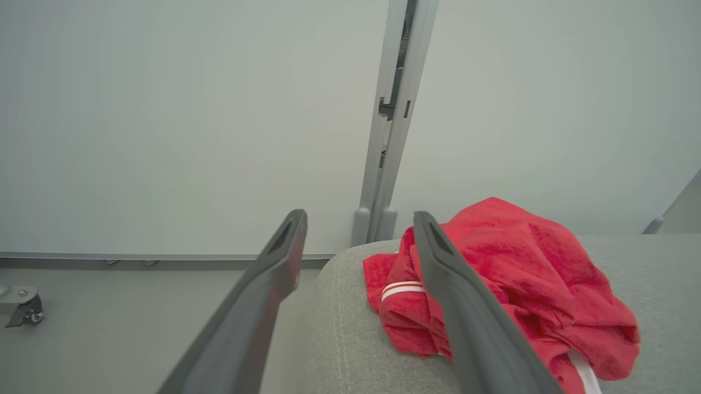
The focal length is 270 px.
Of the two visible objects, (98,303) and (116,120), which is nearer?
(116,120)

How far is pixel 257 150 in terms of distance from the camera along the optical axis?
567 mm

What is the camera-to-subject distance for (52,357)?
0.53 metres

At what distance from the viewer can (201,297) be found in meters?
0.71

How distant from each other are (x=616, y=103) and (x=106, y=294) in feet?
4.39

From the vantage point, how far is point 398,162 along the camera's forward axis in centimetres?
61.4

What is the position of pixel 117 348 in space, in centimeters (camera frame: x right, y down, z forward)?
(-51.1, 28.7, 57.3)

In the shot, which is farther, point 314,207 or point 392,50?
point 314,207

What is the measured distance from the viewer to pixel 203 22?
43.9 cm

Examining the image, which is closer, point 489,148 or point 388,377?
point 388,377

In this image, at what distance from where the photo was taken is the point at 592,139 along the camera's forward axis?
25.48 inches

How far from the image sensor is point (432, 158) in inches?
24.45

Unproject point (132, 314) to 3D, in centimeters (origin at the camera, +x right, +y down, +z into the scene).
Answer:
(-53.3, 23.6, 64.7)

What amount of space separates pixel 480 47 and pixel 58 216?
0.96m

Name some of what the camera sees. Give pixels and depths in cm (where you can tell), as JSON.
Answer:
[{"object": "clothing", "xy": [519, 262]}, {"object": "seat", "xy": [351, 328], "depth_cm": 28.9}]

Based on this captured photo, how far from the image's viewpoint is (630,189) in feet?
2.45

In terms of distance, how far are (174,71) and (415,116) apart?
0.46 m

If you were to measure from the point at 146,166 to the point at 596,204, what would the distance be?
1.14 meters
